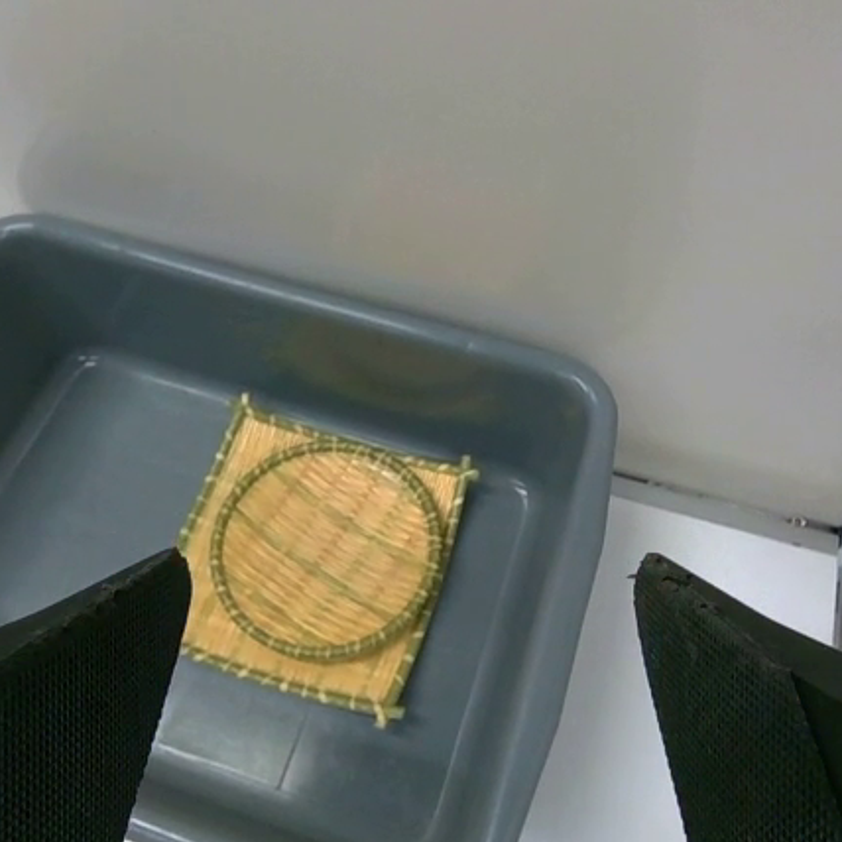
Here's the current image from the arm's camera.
1. Would the hand remain short of the plastic bin at [561, 591] following a 22cm forward move along its axis? Return a boolean.
False
2. Tell me if the plastic bin at [561, 591] is further right than the fingers. Return a boolean.
True
